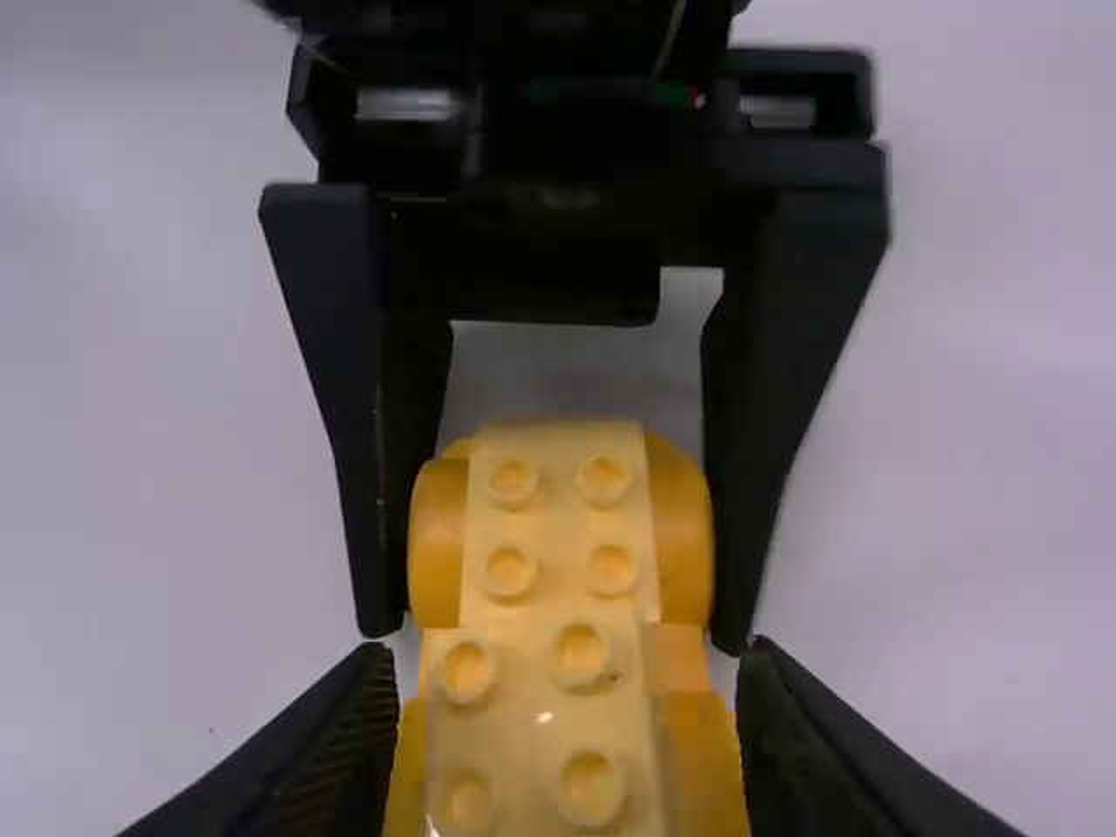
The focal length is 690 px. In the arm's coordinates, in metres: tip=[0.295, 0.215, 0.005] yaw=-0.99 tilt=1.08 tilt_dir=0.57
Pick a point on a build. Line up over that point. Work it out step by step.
Build: pixel (550, 734)
Going straight down, the gripper lands at: (564, 681)
Offset right in the picture ≈ -0.002 m
Offset up in the picture ≈ -0.007 m
Picture right, in the arm's axes = (cos(yaw), sin(yaw)) = (cos(-0.99), sin(-0.99)) = (0.549, -0.836)
Picture up, in the arm's axes = (-sin(yaw), cos(yaw)) = (0.836, 0.549)
Move = offset right * picture right + offset up * picture up = -0.002 * (0.549, -0.836) + (-0.007) * (0.836, 0.549) = (-0.007, -0.002) m
Goal = tip + move = (0.295, 0.215) + (-0.007, -0.002) = (0.288, 0.213) m
Distance to move = sqrt((-0.007)^2 + (-0.002)^2) = 0.007 m
Lined up to begin with (within 0.02 m)? 0.007 < 0.02, so yes
